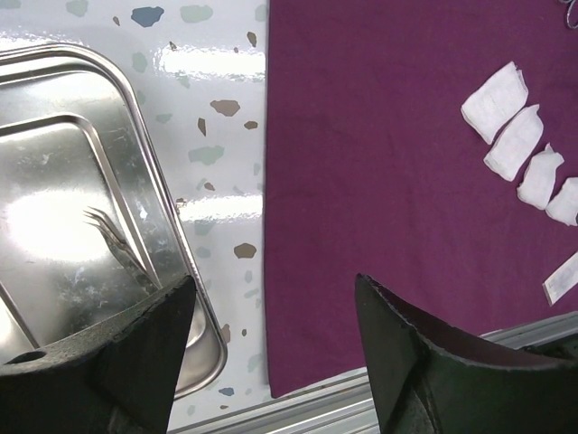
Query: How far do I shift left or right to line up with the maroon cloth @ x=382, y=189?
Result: Right 9.0 cm.
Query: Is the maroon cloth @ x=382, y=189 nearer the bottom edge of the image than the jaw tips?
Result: No.
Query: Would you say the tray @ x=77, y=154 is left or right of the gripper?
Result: Left.
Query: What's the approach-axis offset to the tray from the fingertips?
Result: 10.3 cm.
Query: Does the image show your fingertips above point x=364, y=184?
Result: No.
